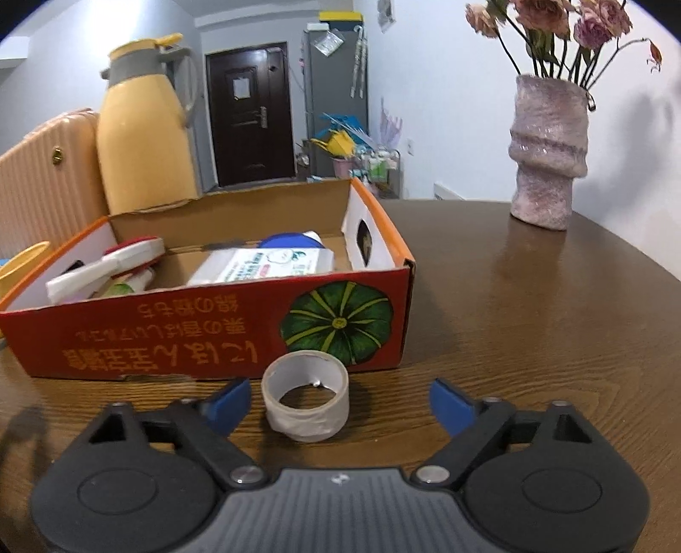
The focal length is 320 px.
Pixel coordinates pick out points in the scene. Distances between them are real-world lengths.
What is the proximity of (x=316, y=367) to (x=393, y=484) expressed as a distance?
0.404 ft

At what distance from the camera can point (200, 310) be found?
0.496 feet

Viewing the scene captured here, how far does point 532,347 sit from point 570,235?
0.331 m

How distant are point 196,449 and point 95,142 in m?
0.479

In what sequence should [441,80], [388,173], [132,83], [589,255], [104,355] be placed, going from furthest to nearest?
[388,173], [441,80], [589,255], [132,83], [104,355]

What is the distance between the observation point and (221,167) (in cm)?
405.9

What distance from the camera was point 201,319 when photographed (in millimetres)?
154

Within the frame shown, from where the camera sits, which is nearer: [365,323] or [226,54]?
[365,323]

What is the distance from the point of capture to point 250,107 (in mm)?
3649

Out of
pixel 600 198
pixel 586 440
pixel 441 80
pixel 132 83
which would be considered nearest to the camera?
pixel 586 440

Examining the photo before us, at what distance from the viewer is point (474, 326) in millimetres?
224

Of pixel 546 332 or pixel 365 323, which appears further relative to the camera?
pixel 546 332

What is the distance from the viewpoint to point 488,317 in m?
0.234

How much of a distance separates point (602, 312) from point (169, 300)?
13.85 inches

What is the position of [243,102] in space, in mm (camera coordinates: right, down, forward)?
(-1372, -2857, 3600)

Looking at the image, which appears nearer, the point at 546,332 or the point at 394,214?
the point at 546,332

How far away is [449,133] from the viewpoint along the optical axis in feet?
3.711

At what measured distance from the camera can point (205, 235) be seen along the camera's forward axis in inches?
13.97

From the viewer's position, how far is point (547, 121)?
1.048 ft

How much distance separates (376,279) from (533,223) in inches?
16.06

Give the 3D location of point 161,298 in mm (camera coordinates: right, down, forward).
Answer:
(-93, -5, 144)

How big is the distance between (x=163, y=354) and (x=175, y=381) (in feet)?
0.084

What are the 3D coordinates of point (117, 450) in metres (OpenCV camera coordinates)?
(-0.051, 0.033, 0.053)
